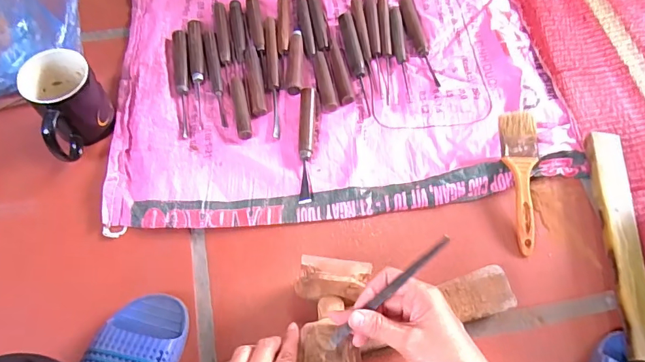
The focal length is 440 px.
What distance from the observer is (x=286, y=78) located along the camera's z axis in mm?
629

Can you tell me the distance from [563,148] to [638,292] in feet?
0.639

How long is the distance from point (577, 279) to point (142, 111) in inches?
23.30

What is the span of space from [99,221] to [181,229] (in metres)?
0.099

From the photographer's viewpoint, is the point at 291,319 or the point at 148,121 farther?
the point at 148,121

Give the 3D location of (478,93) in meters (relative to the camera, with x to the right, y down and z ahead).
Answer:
(0.222, -0.125, 0.632)

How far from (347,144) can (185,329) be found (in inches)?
12.00

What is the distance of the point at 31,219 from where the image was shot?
1.732 ft

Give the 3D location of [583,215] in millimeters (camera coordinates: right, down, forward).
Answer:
(332, 44, 562)

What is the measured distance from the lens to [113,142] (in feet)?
1.864

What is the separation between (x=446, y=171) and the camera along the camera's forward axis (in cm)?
57.5

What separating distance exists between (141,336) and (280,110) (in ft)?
1.089

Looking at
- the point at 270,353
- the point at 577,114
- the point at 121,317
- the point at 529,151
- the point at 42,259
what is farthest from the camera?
the point at 577,114

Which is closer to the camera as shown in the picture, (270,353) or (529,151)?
(270,353)

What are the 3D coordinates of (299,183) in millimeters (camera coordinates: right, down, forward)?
(-30, 4, 561)

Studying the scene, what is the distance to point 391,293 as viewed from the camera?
391mm

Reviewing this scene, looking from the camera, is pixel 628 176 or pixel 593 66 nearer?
pixel 628 176

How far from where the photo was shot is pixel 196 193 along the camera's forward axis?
1.772 ft

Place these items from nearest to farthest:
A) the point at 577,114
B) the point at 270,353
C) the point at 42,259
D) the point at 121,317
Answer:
1. the point at 270,353
2. the point at 121,317
3. the point at 42,259
4. the point at 577,114

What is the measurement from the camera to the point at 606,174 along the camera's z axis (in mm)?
558

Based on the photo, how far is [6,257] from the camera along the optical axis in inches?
20.00

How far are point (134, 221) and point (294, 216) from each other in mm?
193

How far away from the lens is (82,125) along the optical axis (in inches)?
21.27
